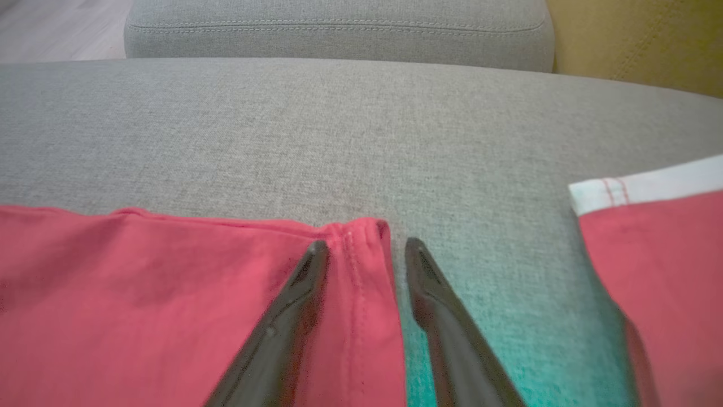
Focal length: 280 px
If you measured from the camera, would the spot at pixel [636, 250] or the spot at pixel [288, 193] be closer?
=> spot at pixel [636, 250]
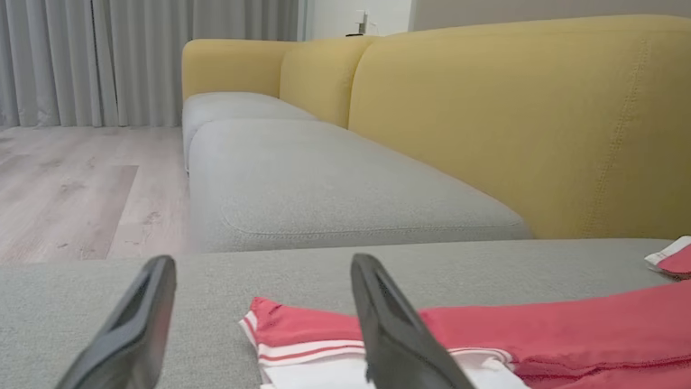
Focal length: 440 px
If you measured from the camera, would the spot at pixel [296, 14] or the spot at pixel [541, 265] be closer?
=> spot at pixel [541, 265]
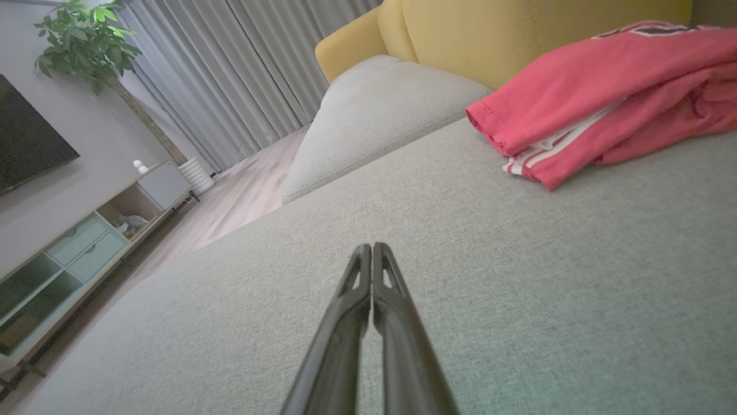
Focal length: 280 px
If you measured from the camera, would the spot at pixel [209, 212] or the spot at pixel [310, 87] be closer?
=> spot at pixel [209, 212]
